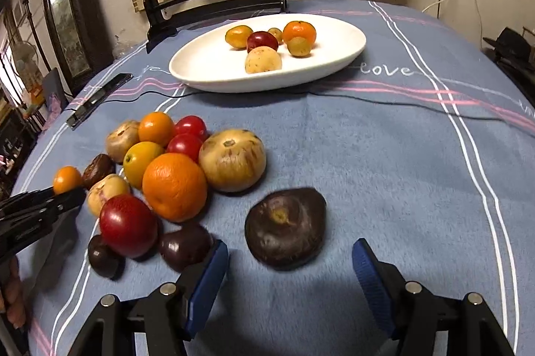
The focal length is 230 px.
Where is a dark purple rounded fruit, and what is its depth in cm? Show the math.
Location: (286, 226)
Opposite edges: (244, 228), (325, 228)
Size in the image = 325 - 244 = 81 px
Actual size ≈ 4.2 cm
Depth = focal length * actual size / size in the image = 230 * 4.2 / 81 = 11.9 cm
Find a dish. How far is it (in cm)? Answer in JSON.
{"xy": [206, 69], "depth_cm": 26.1}
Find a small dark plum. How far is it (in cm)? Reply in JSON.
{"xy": [186, 247], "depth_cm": 10.7}
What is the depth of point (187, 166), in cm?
12.3
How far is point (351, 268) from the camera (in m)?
0.11
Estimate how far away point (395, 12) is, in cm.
38.6
